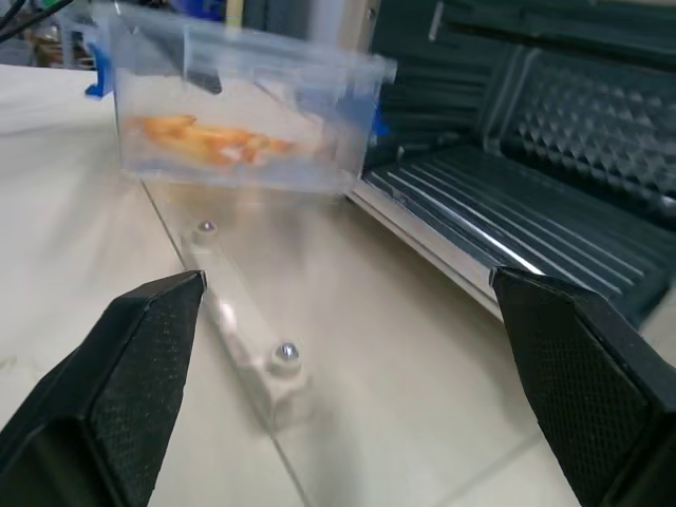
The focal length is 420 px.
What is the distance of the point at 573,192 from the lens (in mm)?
389

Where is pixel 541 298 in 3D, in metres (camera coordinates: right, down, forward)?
(0.040, 0.009, 0.080)

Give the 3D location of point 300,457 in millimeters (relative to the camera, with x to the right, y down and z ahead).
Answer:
(-13, 85, 172)

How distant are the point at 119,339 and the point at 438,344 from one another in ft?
0.675

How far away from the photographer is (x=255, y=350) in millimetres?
202

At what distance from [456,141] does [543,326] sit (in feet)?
1.267

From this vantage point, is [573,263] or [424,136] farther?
[424,136]

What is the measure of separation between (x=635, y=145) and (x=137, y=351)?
42.1 centimetres

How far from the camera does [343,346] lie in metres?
0.229

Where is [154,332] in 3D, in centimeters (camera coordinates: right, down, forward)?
(-3.1, 1.4, 7.3)

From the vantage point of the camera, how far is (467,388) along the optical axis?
21.6cm

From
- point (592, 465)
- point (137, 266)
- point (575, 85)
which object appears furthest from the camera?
point (575, 85)

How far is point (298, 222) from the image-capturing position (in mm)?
350

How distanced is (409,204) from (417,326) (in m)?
0.100

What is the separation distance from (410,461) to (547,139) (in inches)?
14.07

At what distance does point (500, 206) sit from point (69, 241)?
0.322m

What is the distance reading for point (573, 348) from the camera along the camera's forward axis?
0.228 feet

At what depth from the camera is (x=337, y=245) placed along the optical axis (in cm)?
32.7

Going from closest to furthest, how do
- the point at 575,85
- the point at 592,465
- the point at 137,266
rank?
the point at 592,465
the point at 137,266
the point at 575,85

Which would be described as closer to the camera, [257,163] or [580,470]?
[580,470]

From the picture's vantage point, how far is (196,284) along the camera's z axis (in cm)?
9.5

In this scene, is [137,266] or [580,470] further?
[137,266]

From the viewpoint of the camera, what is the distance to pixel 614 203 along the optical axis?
0.371 meters
